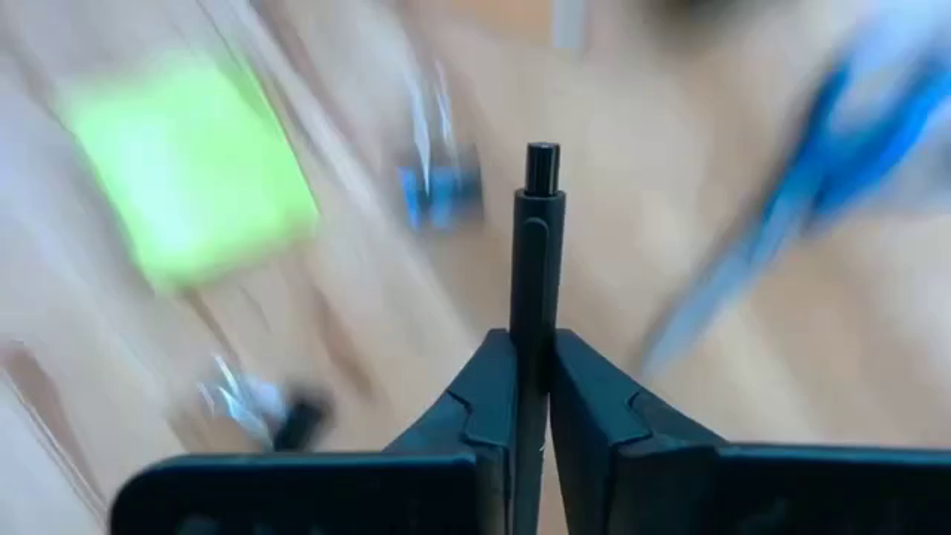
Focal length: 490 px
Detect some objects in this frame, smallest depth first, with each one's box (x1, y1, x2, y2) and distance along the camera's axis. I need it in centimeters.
green sticky note pad: [62, 56, 318, 290]; 19.9 cm
blue scissors: [640, 55, 951, 374]; 20.7 cm

